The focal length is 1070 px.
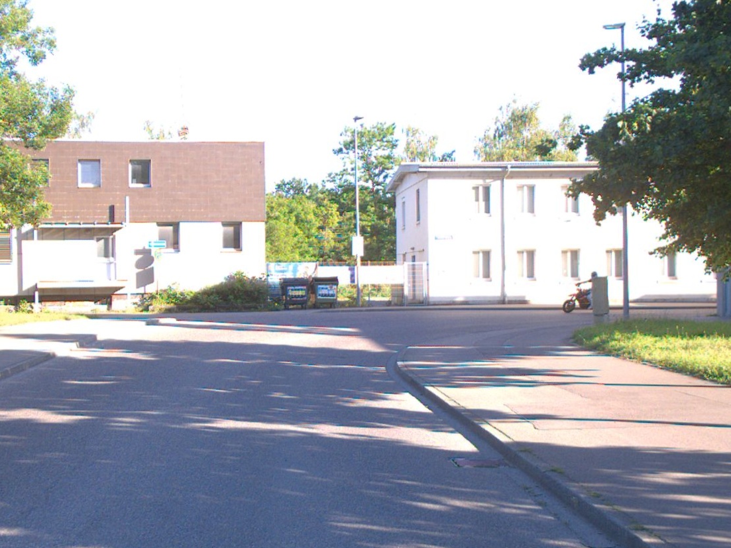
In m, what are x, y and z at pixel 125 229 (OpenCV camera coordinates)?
(-11.14, -1.98, 49.14)

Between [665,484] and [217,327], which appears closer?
[665,484]

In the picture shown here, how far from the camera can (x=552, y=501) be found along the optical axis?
25.7 ft

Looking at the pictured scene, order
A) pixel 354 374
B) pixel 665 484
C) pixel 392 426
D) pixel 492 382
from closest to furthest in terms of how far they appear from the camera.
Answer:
1. pixel 665 484
2. pixel 392 426
3. pixel 492 382
4. pixel 354 374

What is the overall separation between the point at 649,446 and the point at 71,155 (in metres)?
42.9

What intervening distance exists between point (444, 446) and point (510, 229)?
43.6m

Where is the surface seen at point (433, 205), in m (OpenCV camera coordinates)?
(3.27, -3.22, 52.63)

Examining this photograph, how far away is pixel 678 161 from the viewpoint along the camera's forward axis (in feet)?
43.3

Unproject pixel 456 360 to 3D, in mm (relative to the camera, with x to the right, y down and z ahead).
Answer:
(1559, 1421, 18544)

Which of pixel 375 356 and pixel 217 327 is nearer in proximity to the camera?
pixel 375 356

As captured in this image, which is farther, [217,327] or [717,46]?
[217,327]

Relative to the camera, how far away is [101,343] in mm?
24393

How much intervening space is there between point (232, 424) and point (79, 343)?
13830 millimetres

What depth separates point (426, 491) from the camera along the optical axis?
7.98 metres

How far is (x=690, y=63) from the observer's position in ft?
38.1

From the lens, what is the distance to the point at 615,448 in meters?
9.32

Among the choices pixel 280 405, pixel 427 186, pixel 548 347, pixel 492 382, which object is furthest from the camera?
pixel 427 186

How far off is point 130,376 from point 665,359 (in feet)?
28.0

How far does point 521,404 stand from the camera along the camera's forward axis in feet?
40.5

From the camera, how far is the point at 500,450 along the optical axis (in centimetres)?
992

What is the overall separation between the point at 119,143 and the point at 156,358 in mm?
30337

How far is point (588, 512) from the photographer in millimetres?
7408

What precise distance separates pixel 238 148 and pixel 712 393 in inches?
1551
